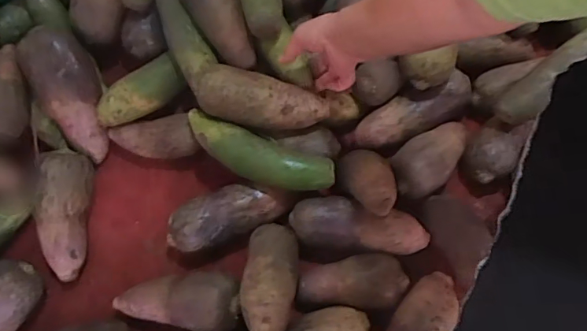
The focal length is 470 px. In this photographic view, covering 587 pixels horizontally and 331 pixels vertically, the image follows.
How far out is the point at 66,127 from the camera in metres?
0.650

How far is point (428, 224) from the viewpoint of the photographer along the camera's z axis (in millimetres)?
602

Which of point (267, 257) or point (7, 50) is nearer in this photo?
point (267, 257)

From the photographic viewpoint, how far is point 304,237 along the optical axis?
59.4 cm

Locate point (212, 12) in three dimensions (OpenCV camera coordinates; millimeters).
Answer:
(-105, -199, 613)

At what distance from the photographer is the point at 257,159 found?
1.894 ft

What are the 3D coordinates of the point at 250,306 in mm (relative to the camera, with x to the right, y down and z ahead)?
(-48, 156, 525)

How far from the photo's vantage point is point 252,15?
0.606 meters

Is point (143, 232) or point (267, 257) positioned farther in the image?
point (143, 232)

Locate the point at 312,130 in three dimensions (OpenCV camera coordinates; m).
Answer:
(0.026, -0.047, 0.628)

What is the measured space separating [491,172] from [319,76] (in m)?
0.262

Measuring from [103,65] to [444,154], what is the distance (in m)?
0.530

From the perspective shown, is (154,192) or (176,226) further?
(154,192)

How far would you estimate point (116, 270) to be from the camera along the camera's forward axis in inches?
24.99

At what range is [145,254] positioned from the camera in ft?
2.100

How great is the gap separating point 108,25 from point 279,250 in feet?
1.357

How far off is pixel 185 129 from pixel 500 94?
43.7cm

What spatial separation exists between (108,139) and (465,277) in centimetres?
51.5

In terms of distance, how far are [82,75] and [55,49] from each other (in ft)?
0.152

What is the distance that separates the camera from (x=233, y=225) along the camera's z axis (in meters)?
0.602

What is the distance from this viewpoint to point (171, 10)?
2.196ft
